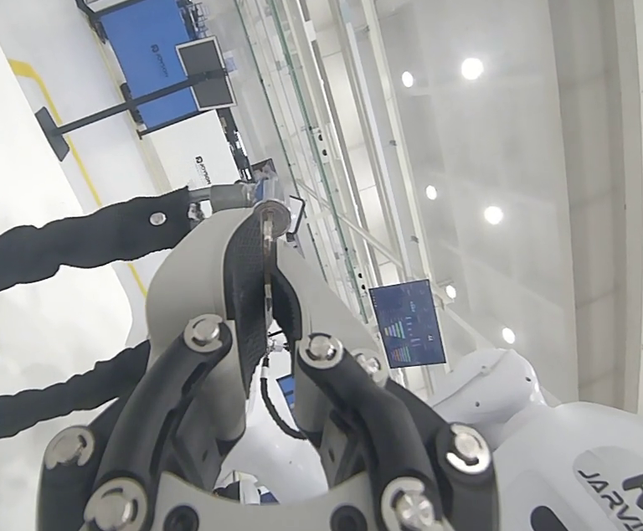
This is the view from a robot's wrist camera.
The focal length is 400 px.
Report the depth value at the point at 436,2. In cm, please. Estimated at 421 cm.
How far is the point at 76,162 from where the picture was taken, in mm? Looks like 2482 mm.
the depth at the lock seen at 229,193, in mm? Estimated at 183 mm.
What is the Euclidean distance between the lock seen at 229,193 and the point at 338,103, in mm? Looks like 5804 mm.
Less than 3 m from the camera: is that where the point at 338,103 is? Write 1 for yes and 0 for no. 0
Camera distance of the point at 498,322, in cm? About 518 cm.
